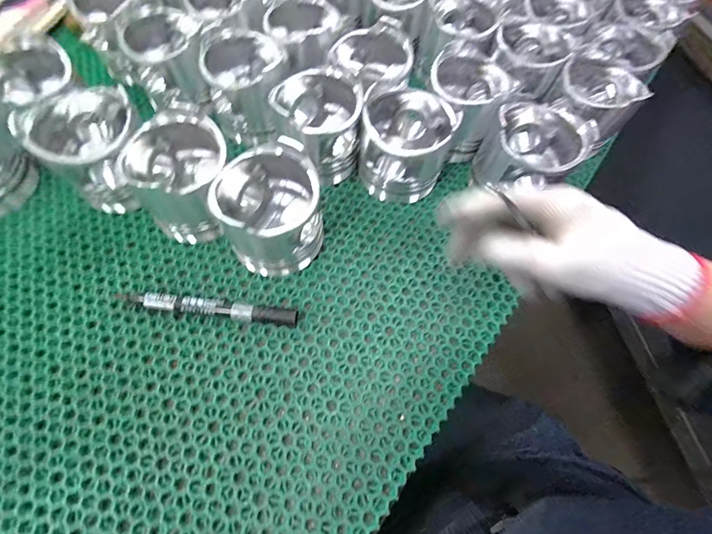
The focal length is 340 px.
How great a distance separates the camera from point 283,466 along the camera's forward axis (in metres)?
0.268

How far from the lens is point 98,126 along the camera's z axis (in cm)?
34.5

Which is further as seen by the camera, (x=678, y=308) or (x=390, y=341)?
(x=390, y=341)

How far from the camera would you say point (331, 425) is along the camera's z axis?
28.2 centimetres

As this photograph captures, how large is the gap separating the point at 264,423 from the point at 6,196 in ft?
1.186

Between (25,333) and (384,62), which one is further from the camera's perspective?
(384,62)

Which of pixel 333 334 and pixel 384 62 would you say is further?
pixel 384 62

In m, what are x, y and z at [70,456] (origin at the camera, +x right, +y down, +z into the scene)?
(-0.218, 0.145, 0.261)

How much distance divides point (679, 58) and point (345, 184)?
722 millimetres

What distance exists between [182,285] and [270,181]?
0.426 ft

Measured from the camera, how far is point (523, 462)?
1.281 ft

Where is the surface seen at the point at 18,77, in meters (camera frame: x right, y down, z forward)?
(-0.345, -0.195, 0.349)

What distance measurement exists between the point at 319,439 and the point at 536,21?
0.538m

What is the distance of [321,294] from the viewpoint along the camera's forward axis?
12.92 inches

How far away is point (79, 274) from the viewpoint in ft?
1.067

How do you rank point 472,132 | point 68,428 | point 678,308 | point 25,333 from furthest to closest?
point 472,132
point 25,333
point 68,428
point 678,308

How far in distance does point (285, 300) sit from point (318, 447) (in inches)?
5.06

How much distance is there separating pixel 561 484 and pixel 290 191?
1.339 ft

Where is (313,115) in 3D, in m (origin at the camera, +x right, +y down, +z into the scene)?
(-0.045, -0.162, 0.364)

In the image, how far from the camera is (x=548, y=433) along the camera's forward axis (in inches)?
16.98

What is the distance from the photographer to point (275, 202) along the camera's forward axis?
33.8 cm

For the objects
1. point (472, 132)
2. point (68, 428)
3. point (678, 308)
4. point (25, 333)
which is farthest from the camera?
point (472, 132)

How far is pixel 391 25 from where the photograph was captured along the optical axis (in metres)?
0.368
